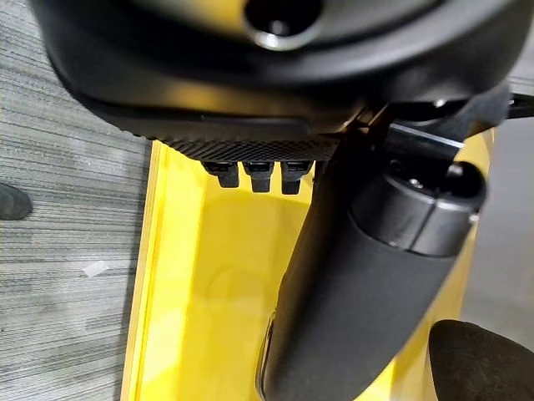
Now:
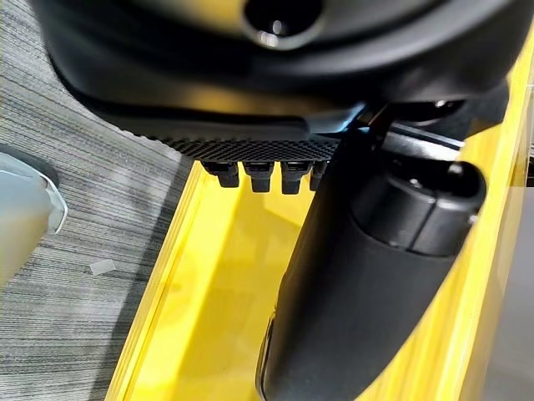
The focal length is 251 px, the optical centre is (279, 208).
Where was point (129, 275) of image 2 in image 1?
[123, 271]
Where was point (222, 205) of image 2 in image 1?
[188, 196]
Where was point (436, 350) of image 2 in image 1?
hidden
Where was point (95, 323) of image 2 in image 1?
[104, 317]
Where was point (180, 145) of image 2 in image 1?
on the gripper
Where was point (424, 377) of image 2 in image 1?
hidden
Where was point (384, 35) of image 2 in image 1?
on the gripper
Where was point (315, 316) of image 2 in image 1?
on the gripper
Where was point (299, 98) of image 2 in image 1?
on the gripper
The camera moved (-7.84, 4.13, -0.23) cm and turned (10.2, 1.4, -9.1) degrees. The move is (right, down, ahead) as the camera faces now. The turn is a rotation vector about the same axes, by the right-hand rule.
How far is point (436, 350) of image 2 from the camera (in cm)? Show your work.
In image 1: hidden, so can't triangulate
Estimated depth: about 17.9 cm
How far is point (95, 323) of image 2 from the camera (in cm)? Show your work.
In image 1: (104, 317)
Lens distortion: small
Corrected for the turn = (104, 317) rotated by (-10.2, -1.4, 9.1) degrees = (57, 343)
Shift in x = 57 - 95 = -38 px
Pixels from centre = 57 - 279 = -222 px
Depth = (focal length * move right - pixels from centre * move ahead) / shift = (251 * (-7.84) - (-222) * (-0.23)) / (-38) = (-1967.84 - 51.06) / (-38) = -2018.9 / (-38) = 53.1 cm
